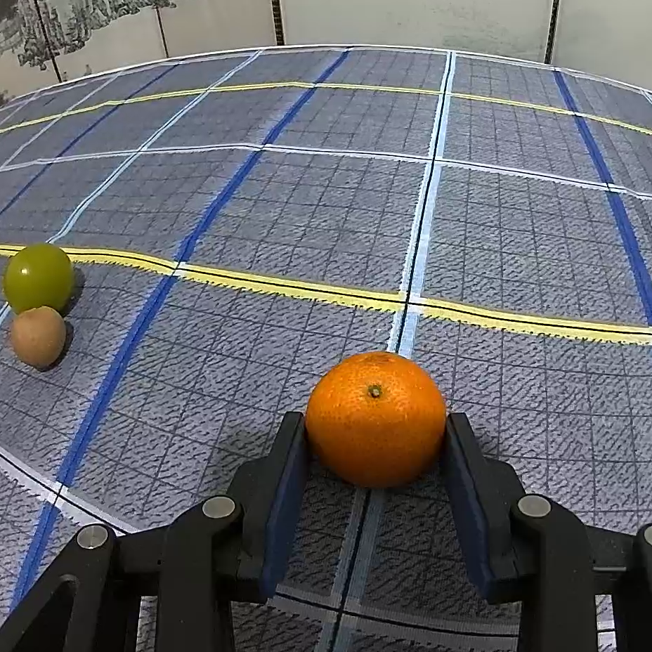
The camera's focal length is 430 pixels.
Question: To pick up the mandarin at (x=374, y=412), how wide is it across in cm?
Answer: I'd say 3.6 cm.

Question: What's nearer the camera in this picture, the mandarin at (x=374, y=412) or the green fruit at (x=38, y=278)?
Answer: The mandarin.

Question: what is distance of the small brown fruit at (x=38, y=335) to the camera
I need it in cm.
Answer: Roughly 13.5 cm.

